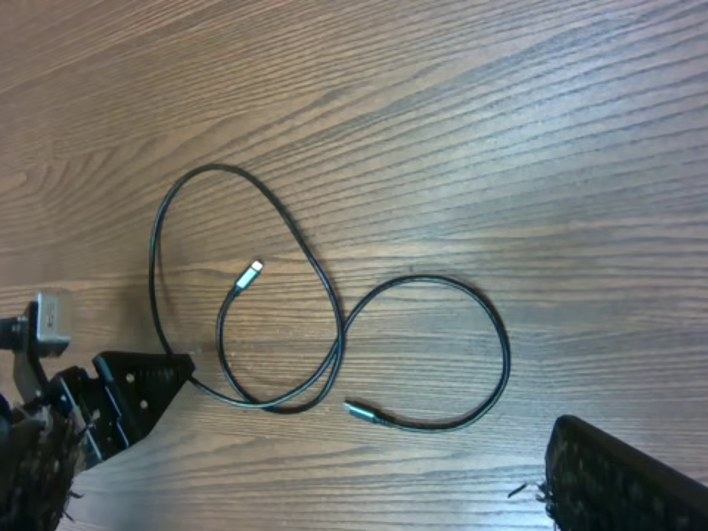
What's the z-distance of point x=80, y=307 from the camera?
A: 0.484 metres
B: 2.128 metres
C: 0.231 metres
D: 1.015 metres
A: 0.484 metres
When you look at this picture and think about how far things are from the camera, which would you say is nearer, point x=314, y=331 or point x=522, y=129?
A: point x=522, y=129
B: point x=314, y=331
A: point x=522, y=129
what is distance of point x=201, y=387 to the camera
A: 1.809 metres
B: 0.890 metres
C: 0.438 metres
C: 0.438 metres
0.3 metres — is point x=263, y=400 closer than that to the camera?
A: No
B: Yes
A: No
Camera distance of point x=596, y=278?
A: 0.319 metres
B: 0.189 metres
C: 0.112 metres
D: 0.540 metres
A: 0.319 metres
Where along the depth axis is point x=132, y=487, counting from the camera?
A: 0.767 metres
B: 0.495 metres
B: 0.495 metres
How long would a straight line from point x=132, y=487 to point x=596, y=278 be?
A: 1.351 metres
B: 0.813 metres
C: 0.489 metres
C: 0.489 metres
